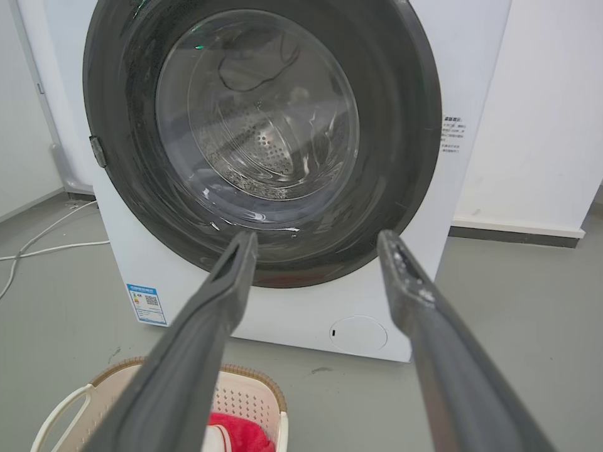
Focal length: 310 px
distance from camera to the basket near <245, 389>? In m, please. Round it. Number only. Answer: 0.50
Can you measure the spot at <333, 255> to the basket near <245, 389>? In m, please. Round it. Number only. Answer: 0.26
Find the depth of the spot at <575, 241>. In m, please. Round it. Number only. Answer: 1.04
